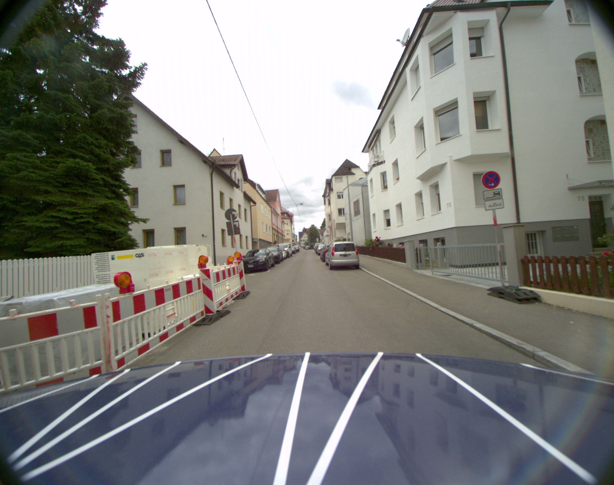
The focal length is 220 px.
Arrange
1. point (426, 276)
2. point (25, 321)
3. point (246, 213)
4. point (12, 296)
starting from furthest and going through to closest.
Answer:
point (246, 213) → point (426, 276) → point (12, 296) → point (25, 321)

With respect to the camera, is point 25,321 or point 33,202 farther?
point 33,202

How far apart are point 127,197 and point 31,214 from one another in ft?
8.89

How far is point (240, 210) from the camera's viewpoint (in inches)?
833

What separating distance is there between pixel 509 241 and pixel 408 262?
5.37m

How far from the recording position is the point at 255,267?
44.1 feet

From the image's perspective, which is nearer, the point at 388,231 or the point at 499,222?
the point at 499,222

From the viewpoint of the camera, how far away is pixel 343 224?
136 ft

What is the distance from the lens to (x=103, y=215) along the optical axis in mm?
7542

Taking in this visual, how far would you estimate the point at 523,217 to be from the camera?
31.1 feet

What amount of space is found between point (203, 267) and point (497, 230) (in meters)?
12.0

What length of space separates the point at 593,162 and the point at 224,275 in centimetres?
1649

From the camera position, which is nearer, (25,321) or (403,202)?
(25,321)

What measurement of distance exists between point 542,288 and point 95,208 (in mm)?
12194

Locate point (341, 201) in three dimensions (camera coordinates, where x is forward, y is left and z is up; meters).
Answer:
(40.79, -6.39, 8.23)

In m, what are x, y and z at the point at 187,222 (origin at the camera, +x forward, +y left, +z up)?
(14.44, 8.08, 1.51)

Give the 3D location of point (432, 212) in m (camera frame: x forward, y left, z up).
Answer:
(11.37, -6.54, 1.70)

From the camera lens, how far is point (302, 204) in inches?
1147

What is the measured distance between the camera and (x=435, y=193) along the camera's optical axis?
1140 centimetres

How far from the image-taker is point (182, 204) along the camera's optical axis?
48.1ft

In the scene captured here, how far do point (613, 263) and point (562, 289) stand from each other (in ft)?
2.87

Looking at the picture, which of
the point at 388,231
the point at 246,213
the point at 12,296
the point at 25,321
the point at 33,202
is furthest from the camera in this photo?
the point at 246,213

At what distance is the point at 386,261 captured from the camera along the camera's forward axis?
13409mm
